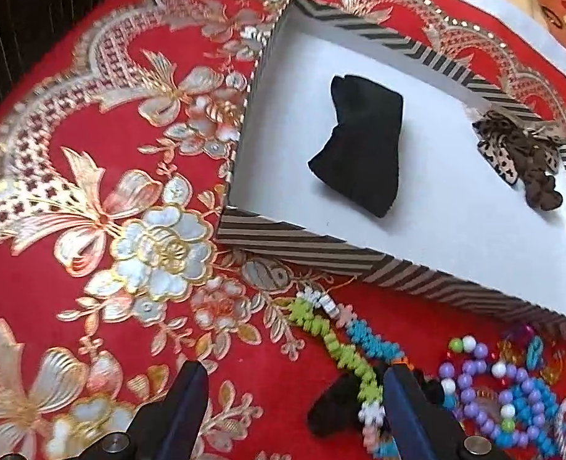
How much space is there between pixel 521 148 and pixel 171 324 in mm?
323

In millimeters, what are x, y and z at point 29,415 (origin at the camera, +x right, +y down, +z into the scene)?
(-117, 79, 129)

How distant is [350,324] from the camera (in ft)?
0.612

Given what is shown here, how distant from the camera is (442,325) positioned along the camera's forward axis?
0.208 metres

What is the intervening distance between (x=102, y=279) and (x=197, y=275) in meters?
0.047

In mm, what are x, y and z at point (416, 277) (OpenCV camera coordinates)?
(67, 23, 183)

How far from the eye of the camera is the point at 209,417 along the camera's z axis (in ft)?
0.501

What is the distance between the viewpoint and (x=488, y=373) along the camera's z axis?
19.7 centimetres

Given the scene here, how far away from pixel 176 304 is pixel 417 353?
0.435 feet

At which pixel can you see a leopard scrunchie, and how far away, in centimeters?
(524, 155), 29.6 centimeters

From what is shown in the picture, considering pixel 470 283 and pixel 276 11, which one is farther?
pixel 276 11

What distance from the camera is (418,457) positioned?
2.94 inches

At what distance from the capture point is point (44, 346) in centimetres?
14.5

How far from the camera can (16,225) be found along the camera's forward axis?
16.6 centimetres

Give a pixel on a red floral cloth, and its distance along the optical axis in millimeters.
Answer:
(52, 248), 167 millimeters

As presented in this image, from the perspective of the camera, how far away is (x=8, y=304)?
0.148 metres

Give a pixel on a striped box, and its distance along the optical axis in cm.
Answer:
[422, 272], 17.7 cm

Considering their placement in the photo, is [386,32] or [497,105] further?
[497,105]

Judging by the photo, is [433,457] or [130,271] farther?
[130,271]

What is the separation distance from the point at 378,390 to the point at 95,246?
0.156 metres
